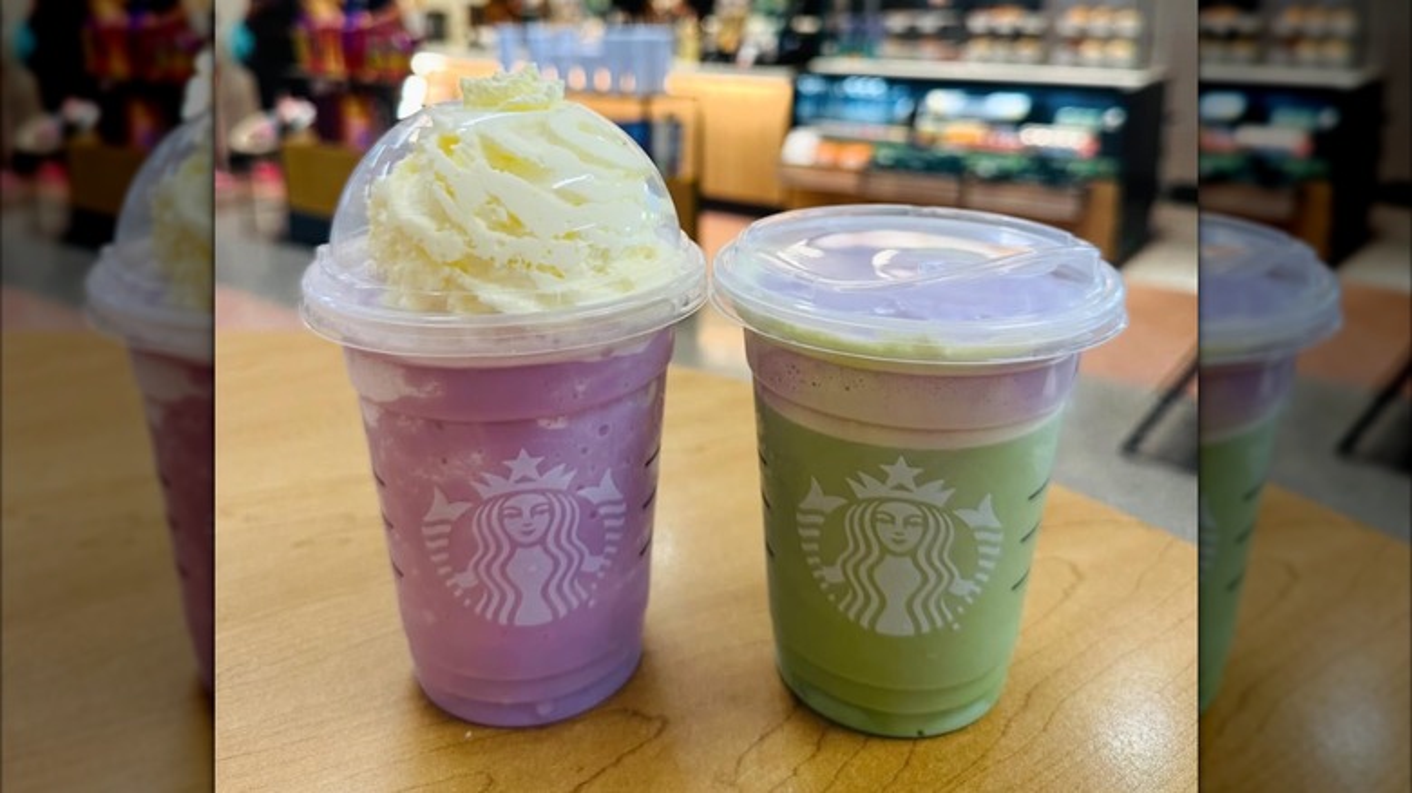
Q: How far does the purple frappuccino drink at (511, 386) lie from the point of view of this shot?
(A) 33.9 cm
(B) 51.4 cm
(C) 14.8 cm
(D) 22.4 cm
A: A
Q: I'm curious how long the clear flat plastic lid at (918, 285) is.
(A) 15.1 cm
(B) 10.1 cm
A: B
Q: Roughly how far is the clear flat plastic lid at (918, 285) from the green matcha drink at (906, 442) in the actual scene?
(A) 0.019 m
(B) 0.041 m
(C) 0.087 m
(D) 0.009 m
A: B
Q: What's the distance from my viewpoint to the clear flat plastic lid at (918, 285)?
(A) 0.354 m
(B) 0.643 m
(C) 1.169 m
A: A
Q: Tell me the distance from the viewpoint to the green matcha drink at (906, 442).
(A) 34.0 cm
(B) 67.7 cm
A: A
